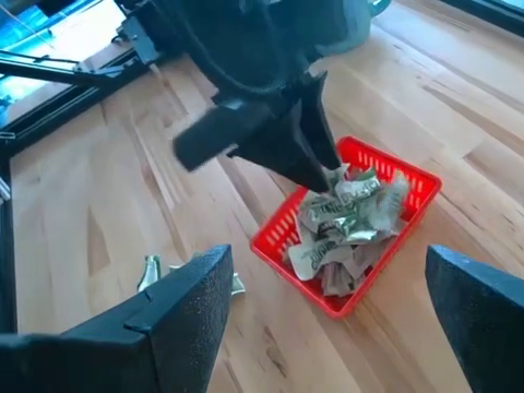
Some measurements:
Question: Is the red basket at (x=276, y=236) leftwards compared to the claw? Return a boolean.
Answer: True

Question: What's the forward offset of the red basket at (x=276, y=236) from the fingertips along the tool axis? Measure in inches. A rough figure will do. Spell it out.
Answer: Nine inches

